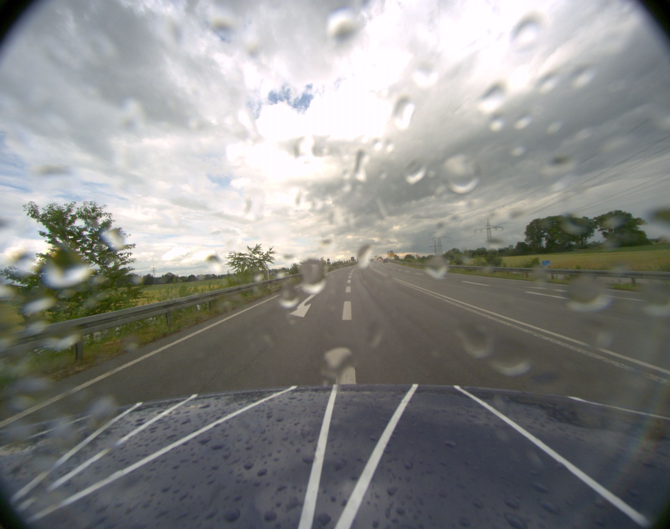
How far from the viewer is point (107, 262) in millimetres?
10393

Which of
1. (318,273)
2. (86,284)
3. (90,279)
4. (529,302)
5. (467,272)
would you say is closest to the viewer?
(529,302)

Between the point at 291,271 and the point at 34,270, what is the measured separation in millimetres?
42447

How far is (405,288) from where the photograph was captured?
14.0 metres

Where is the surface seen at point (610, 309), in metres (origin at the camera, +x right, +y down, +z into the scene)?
(8.16, 1.26, 7.01)

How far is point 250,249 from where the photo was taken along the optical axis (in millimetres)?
30190

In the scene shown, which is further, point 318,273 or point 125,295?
point 318,273

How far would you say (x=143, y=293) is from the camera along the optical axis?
11847 mm

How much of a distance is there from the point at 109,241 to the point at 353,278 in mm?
17615

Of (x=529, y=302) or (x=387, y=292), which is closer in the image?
(x=529, y=302)

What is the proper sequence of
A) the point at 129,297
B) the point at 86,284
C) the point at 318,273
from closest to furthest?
the point at 86,284 < the point at 129,297 < the point at 318,273

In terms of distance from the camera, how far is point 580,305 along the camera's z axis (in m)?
7.65

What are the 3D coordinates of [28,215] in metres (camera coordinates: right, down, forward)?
(-12.38, -2.08, 9.47)

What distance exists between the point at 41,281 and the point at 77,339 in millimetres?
9003

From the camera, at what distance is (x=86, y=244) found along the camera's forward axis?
10249mm

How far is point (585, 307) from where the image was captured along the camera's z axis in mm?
7419

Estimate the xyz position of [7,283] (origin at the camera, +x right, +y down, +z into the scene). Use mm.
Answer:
(-12558, 632, 8975)

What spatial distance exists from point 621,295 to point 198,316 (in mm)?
15713

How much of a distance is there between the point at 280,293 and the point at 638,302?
1455cm

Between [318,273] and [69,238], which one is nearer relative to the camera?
[69,238]

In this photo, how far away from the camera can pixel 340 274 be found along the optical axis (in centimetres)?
3044

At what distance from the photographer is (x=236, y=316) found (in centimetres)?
797

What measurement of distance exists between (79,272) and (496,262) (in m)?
34.0
